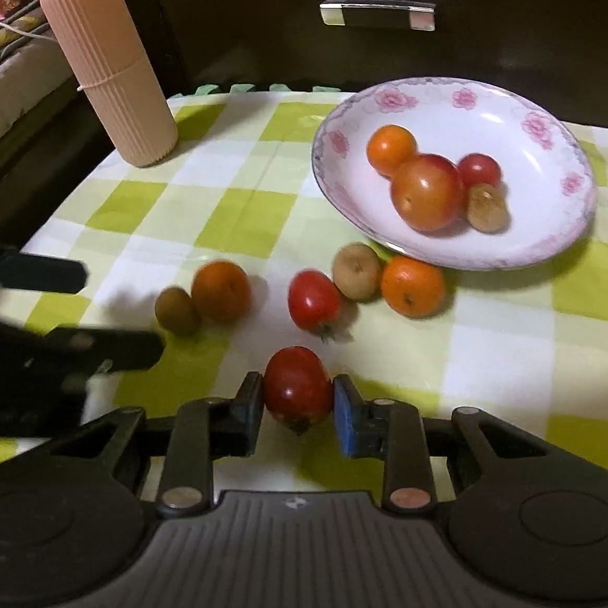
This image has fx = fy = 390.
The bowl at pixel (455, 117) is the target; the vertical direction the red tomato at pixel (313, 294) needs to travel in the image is up.
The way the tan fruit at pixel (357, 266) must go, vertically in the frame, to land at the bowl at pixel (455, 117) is up.
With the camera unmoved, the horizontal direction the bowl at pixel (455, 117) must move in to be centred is left.
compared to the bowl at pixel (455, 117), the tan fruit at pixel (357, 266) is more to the left in this shot.
